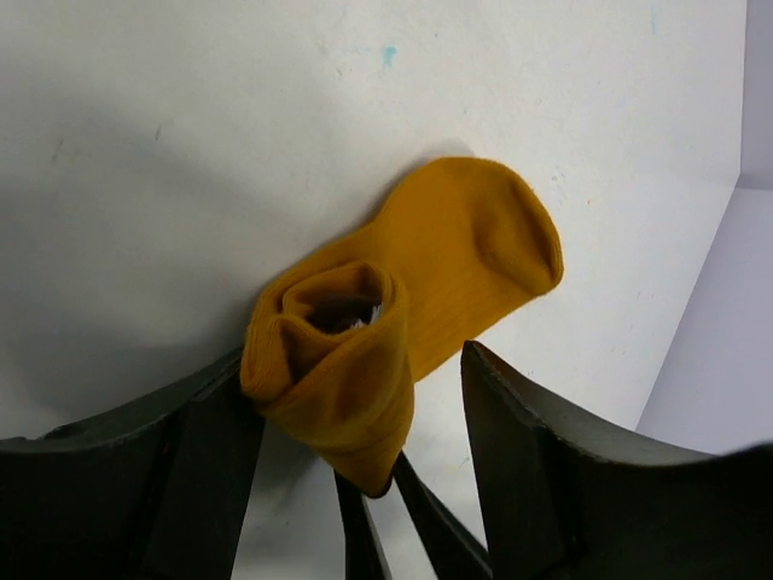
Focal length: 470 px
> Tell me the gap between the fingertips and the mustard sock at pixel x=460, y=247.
~2.9 inches
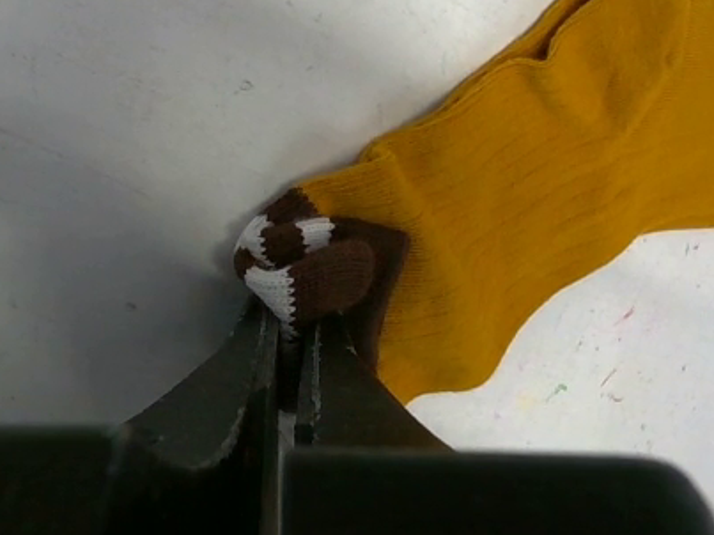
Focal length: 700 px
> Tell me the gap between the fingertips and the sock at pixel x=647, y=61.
~4.4 inches
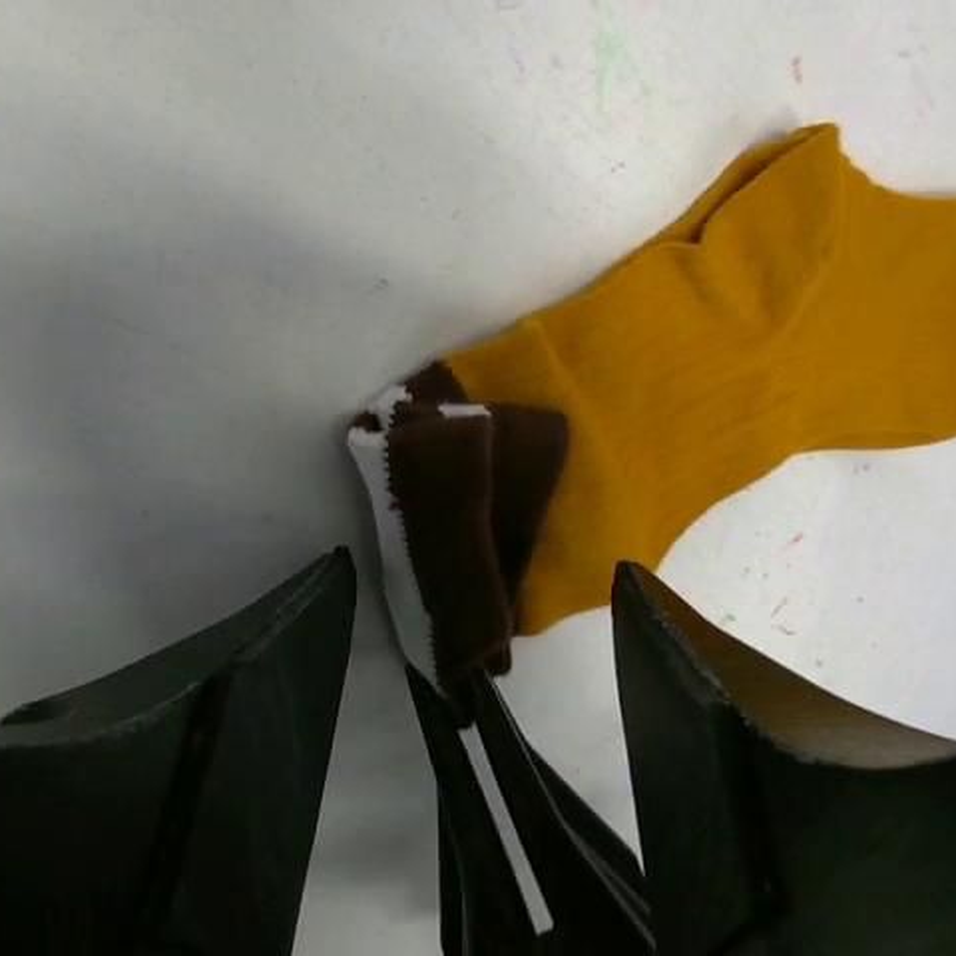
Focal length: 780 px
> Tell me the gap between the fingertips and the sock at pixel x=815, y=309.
~5.1 inches
